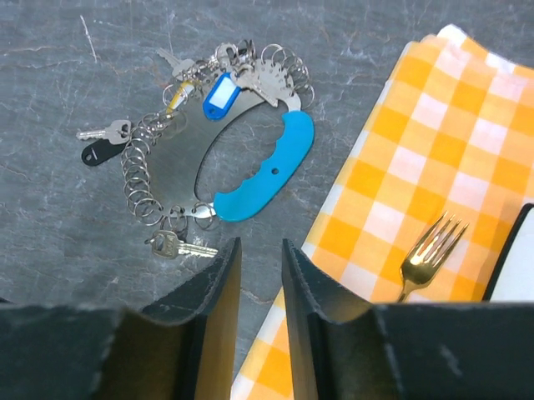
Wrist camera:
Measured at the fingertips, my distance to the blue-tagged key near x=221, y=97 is 18.8 cm.
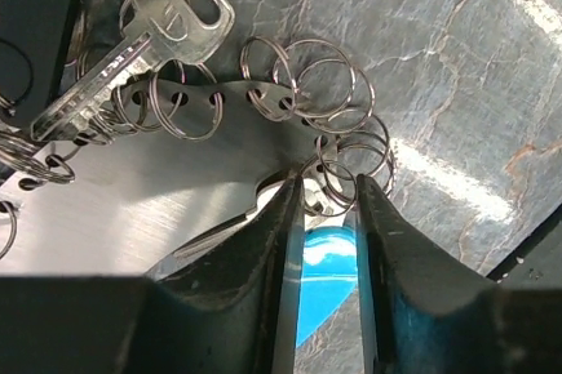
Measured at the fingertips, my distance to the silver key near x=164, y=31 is 6.2 cm.
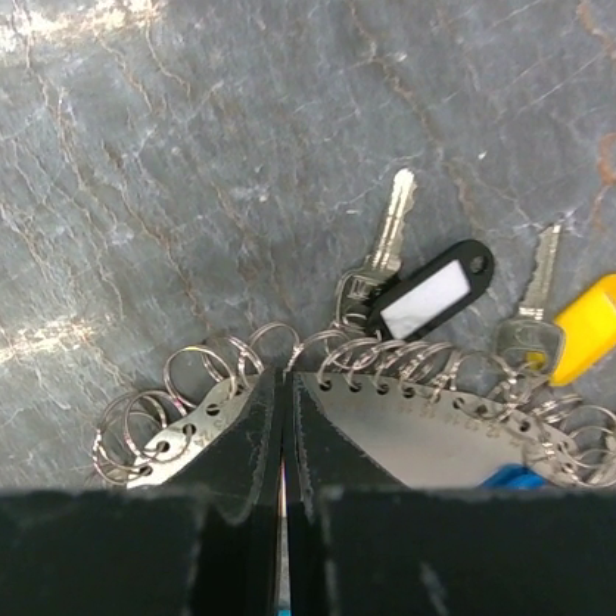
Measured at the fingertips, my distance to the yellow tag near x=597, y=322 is 11.9 cm.
